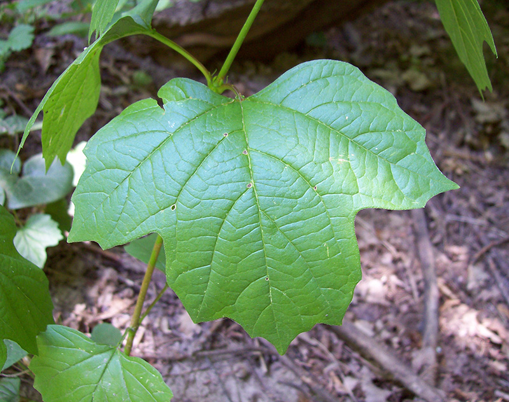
- Say whether the green stem near (142, 295) is located less than 74 millimeters from the camera that shot this. Return a boolean.
- false
- Need to know the nearer one: the thin stick near (428, 299) or the small green leaf near (256, 191).
- The closer one is the small green leaf.
- Say the depth of the point at (492, 180). Measure in mm.
- I'd say 370 millimeters.
